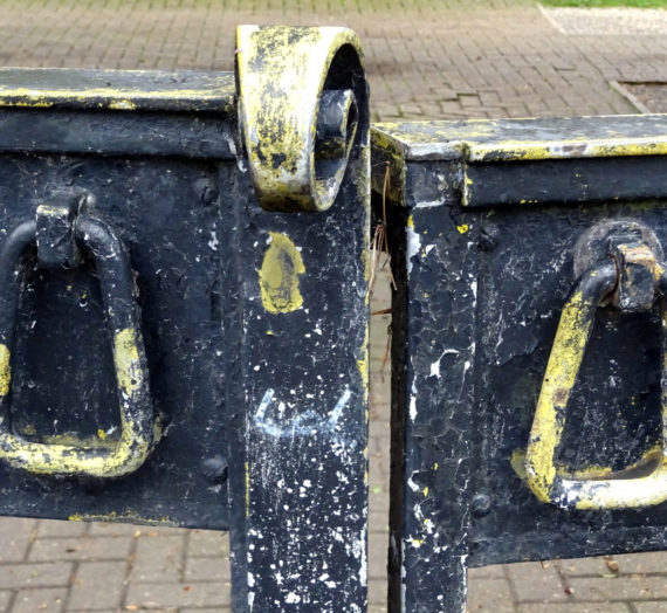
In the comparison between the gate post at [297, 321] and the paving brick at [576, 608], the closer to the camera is the gate post.
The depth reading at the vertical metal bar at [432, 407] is 44.8 inches.
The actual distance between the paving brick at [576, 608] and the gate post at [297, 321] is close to 44.8 inches.
